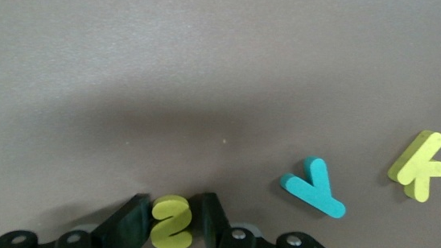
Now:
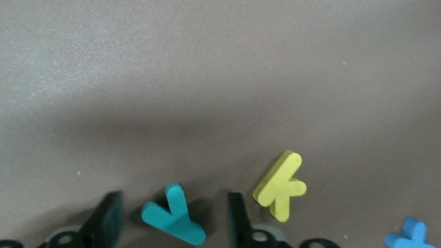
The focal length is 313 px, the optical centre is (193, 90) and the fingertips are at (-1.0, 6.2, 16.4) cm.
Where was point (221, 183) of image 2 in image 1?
[360, 158]
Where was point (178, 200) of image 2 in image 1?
[320, 172]
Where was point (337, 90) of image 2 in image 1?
out of view
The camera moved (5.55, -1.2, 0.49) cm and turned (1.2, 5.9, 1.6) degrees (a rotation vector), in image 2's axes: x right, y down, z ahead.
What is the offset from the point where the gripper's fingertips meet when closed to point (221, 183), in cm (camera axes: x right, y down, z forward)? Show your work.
In image 1: (360, 158)
Lens distortion: small
Corrected for the turn = (360, 158) rotated by (-1.2, -5.9, -1.6) degrees = (323, 157)
Shift in x = 323 − 221 = 102 px
Pixels from centre = 323 − 193 = 130 px
Depth = (focal length × move right − pixels from centre × move ahead) ÷ shift = (313 × 5.55 − 130 × 0.49) ÷ 102 = (1737.15 − 63.7) ÷ 102 = 1673.45 ÷ 102 = 16.4 cm
Right of the camera = (x − centre x) × depth ÷ focal length = (221 − 193) × 16.4 ÷ 313 = 1.5 cm
Down from the camera = (y − centre y) × depth ÷ focal length = (183 − 90) × 16.4 ÷ 313 = 4.9 cm
From the fingertips = (right, down, depth) − fingertips = (1.5, 4.9, 16.4) − (-1.0, 6.2, 16.4) = (2.5, -1.3, 0.0) cm
Is that point where the fingertips would close? maybe
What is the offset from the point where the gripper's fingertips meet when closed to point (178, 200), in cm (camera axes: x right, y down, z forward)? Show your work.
In image 1: (320, 172)
Lens distortion: small
Corrected for the turn = (320, 172) rotated by (-1.2, -5.9, -1.6) degrees = (287, 173)
Shift in x = 287 − 178 = 109 px
Pixels from centre = 287 − 193 = 94 px
Depth = (focal length × move right − pixels from centre × move ahead) ÷ shift = (313 × 5.55 − 94 × 0.49) ÷ 109 = (1737.15 − 46.06) ÷ 109 = 1691.09 ÷ 109 = 15.5 cm
Right of the camera = (x − centre x) × depth ÷ focal length = (178 − 193) × 15.5 ÷ 313 = -0.7 cm
Down from the camera = (y − centre y) × depth ÷ focal length = (200 − 90) × 15.5 ÷ 313 = 5.4 cm
From the fingertips = (right, down, depth) − fingertips = (-0.7, 5.4, 15.5) − (-1.0, 6.2, 16.4) = (0.3, -0.8, -0.9) cm
Is that point where the fingertips would close? yes
